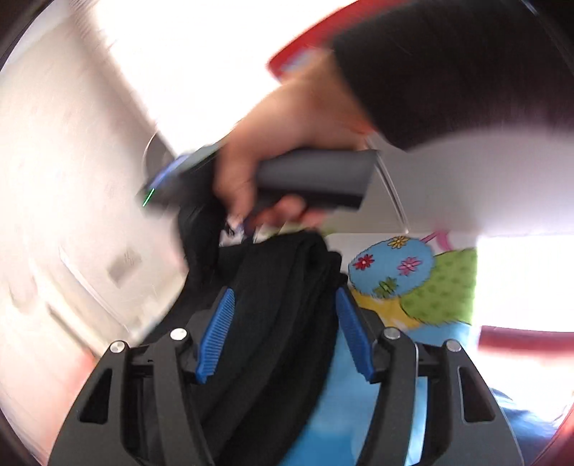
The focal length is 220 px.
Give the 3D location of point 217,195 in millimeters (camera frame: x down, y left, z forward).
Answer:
(-30, 49, 153)

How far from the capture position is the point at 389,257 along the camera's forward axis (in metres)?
0.199

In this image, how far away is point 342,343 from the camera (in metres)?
0.157

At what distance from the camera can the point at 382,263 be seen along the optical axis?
197mm

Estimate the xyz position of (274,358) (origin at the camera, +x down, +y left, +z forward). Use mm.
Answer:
(79, 8, 127)

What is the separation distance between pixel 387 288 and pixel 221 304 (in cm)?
14.0

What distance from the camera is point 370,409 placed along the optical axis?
0.325 feet

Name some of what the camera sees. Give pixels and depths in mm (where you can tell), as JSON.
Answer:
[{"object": "pants", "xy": [280, 322], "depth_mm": 140}, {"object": "dark sleeve", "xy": [448, 64]}]

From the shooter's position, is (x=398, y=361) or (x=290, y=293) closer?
(x=398, y=361)

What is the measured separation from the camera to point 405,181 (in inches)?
7.29

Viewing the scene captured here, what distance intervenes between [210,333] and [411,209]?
0.211m

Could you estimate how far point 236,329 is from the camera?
0.137 meters

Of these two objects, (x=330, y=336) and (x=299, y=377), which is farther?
(x=330, y=336)

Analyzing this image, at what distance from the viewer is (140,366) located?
0.187ft

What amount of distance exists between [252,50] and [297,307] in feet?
1.164

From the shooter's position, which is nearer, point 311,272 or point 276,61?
point 311,272

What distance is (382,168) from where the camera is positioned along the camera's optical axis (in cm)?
19.2

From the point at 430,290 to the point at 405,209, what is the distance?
0.317 ft
